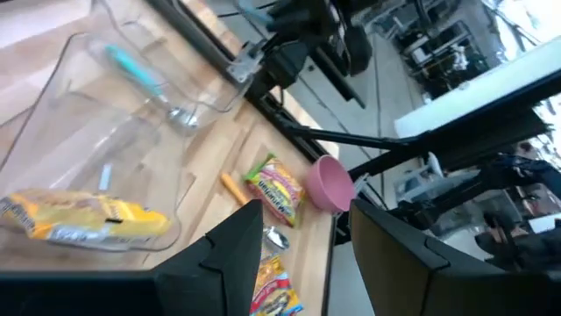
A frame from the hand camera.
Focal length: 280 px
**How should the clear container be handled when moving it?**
Keep it level so nothing spills

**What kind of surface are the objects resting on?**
A light wooden tabletop

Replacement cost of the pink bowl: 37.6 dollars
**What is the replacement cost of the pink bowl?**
37.6 dollars

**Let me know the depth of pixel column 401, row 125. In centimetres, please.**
434

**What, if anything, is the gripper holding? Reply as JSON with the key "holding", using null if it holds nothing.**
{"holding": null}

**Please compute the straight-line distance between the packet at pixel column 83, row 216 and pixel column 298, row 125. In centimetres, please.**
56

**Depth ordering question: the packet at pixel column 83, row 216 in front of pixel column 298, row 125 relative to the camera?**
Yes.

